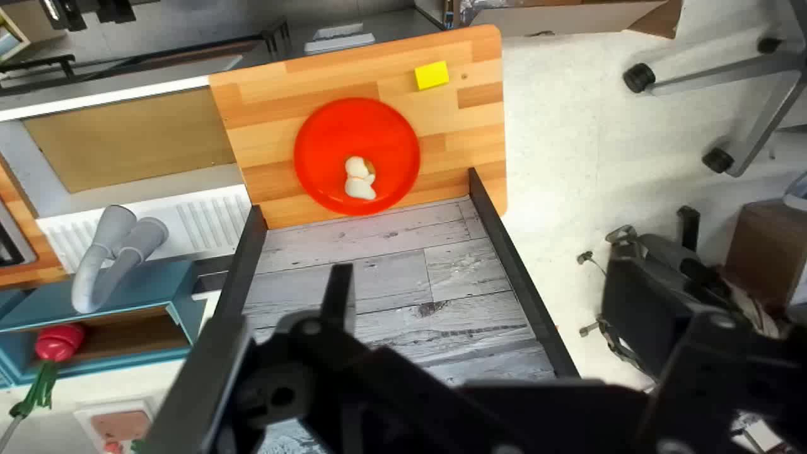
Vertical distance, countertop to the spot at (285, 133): 0mm
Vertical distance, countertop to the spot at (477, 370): 331mm
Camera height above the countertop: 637mm
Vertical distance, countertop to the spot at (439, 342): 288mm
